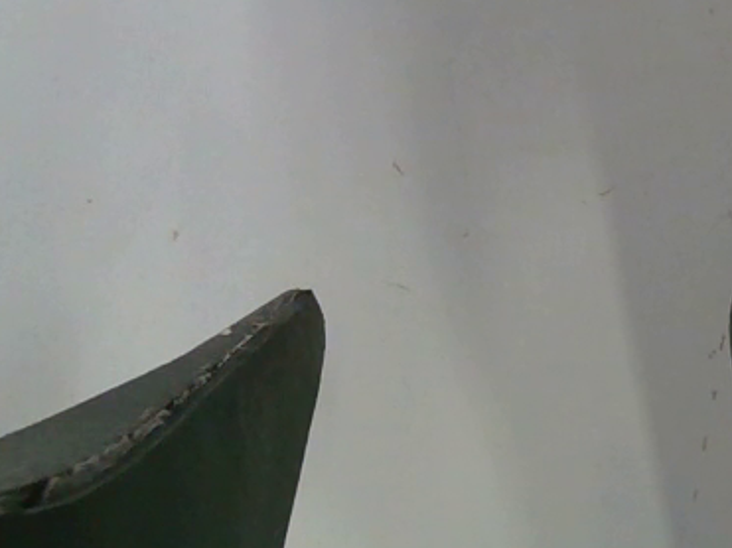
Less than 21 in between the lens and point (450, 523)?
yes

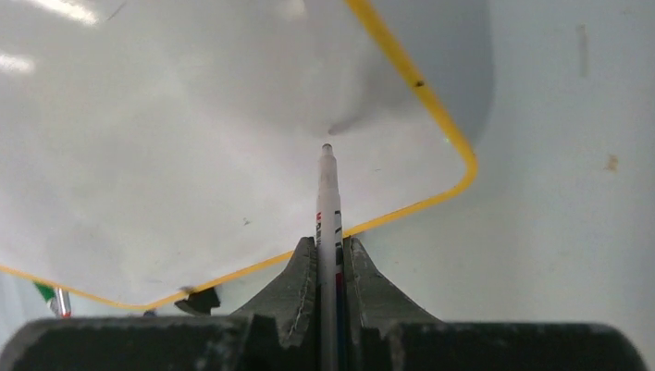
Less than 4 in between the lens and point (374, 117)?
no

